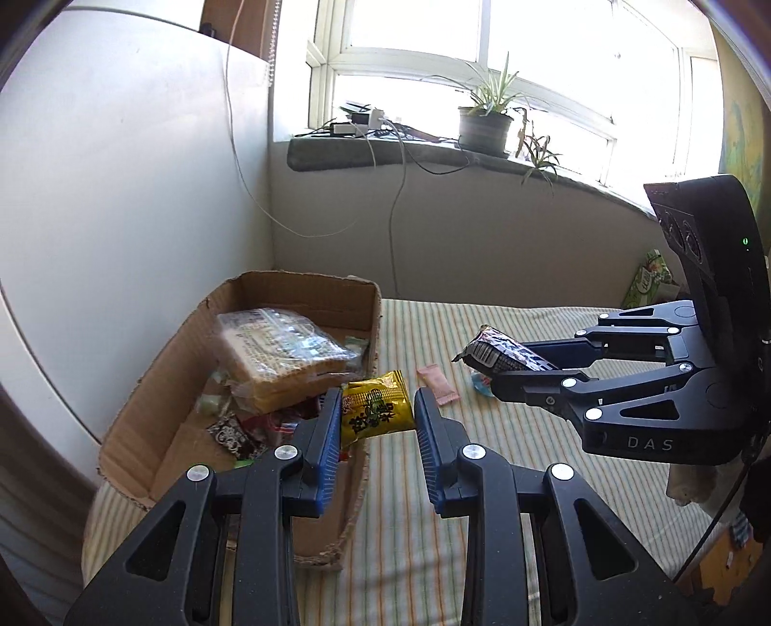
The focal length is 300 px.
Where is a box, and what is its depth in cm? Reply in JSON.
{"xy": [156, 437], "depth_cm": 16.9}
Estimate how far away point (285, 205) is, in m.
0.639
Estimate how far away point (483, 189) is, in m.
0.616
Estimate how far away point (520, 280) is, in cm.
75.5
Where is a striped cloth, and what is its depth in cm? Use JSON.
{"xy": [403, 572], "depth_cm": 13.6}
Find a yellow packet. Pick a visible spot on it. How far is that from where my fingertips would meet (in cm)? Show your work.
Where the fingertips would meet: pixel (378, 396), depth ≈ 13.1 cm
Yellow packet: pixel (376, 405), depth ≈ 10.9 cm
Ahead = object depth - fingertip depth = 10.9 - 13.1 = -2.2 cm
Right of the fingertips ≈ -0.1 cm
Down from the fingertips ≈ -0.2 cm
Straight-line distance = sqrt(ahead^2 + right^2 + down^2) = sqrt((-2.2)^2 + (-0.1)^2 + (-0.2)^2) = 2.2 cm
